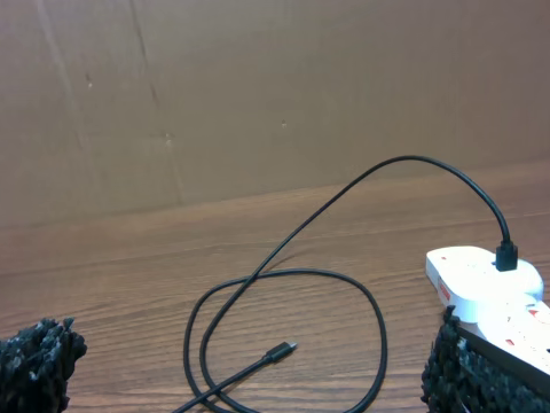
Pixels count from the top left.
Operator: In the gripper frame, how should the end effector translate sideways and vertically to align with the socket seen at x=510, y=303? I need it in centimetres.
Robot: 19.3 centimeters right; 11.2 centimeters down
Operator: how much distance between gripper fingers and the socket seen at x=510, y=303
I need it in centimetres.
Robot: 27.0 centimeters
